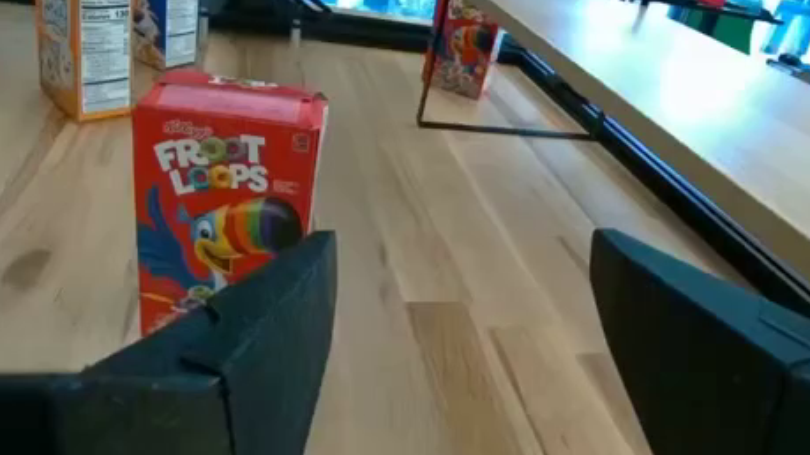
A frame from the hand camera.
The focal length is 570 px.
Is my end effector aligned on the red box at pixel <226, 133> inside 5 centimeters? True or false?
false
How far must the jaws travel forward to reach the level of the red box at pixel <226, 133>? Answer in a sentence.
Along where the gripper points, the separation between its tips and the red box at pixel <226, 133> is 12.0 centimeters.
